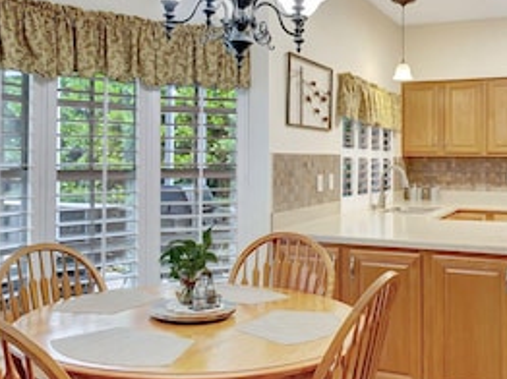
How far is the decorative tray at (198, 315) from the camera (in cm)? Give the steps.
Edges: (150, 313), (234, 312)
True size ~ 27.7 cm
Size in pixels = sqrt((234 - 150)**2 + (313 - 312)**2) = 84 px
Focal length ~ 590 px
Depth = focal length * true size / size in pixels = 590 * 27.7 / 84 = 194.6 cm
